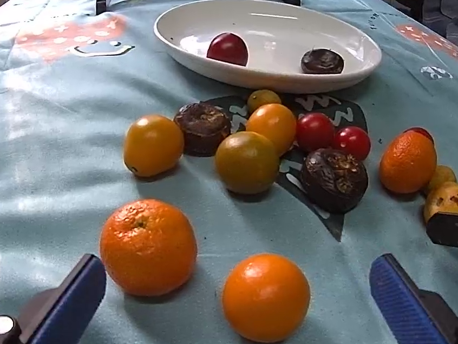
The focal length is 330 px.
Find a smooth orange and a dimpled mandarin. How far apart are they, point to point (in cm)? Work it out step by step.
Smooth orange: at (265, 298), depth: about 12.4 cm
Dimpled mandarin: at (148, 246), depth: about 13.3 cm
Gap across the image: about 5.2 cm
Depth gap = 13.3 - 12.4 = 0.9 cm
Straight-line distance = sqrt(gap across the image^2 + depth gap^2) = sqrt(5.2^2 + 0.9^2) = 5.3 cm
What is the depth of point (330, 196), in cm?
19.3
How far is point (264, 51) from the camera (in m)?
0.373
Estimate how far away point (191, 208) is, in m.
0.194
